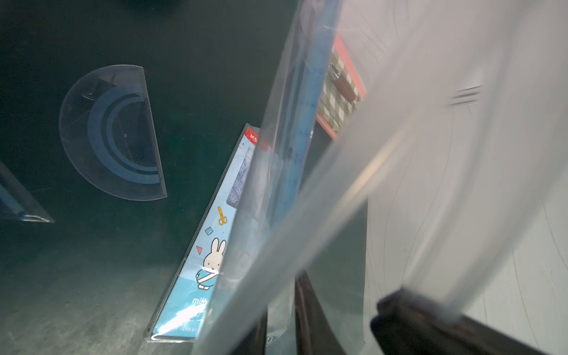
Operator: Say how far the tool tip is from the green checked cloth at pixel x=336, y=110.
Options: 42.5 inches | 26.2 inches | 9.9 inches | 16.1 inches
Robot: 16.1 inches
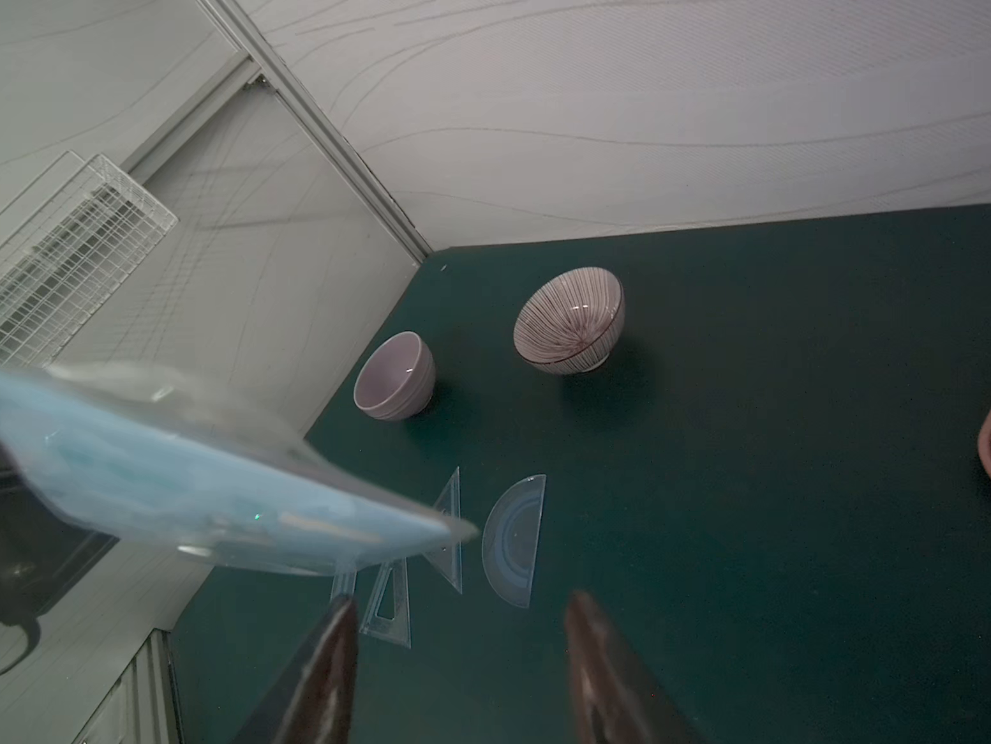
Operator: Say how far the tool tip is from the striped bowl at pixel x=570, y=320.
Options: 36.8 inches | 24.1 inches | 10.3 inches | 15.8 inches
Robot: 15.8 inches
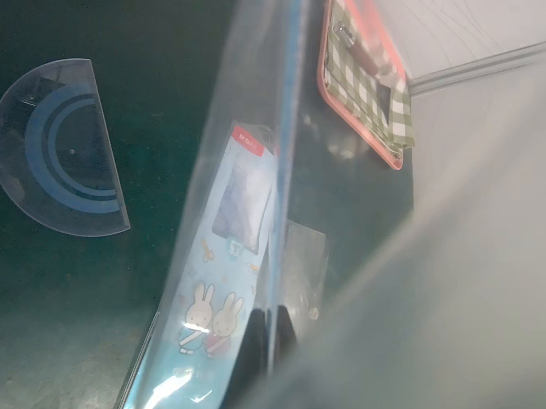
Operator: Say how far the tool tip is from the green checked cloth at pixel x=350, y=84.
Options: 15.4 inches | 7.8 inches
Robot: 15.4 inches
